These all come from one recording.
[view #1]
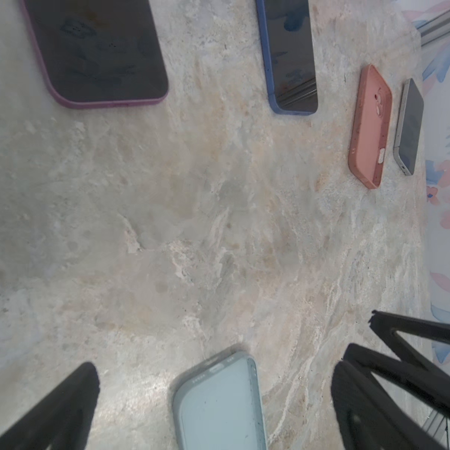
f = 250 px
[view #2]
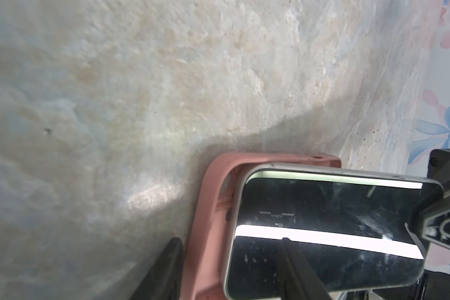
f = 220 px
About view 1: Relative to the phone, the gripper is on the right.
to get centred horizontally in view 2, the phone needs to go left.
